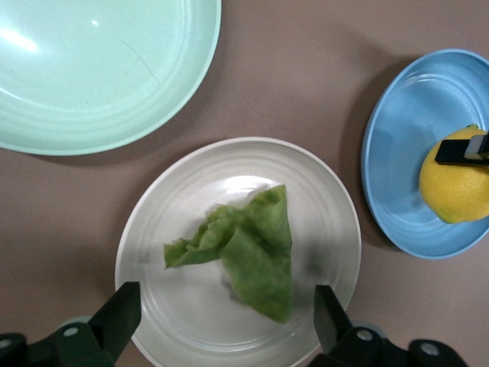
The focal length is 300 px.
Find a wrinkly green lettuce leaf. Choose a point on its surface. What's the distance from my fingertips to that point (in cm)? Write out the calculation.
Where the fingertips would meet: at (228, 298), depth ≈ 16.4 cm
Wrinkly green lettuce leaf: at (250, 238), depth ≈ 22.5 cm
Ahead = object depth - fingertip depth = 22.5 - 16.4 = 6.1 cm
Right of the fingertips ≈ 1.3 cm
Down from the fingertips ≈ -2.3 cm
Straight-line distance = sqrt(ahead^2 + right^2 + down^2) = sqrt(6.1^2 + 1.3^2 + (-2.3)^2) = 6.6 cm
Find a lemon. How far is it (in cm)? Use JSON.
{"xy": [454, 190], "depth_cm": 22.9}
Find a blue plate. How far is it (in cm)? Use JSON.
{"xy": [438, 95], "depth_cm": 28.6}
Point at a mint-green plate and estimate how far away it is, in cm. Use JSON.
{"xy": [95, 72], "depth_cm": 19.4}
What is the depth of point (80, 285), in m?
0.212
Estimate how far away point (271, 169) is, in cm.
23.6
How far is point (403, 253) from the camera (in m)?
0.306
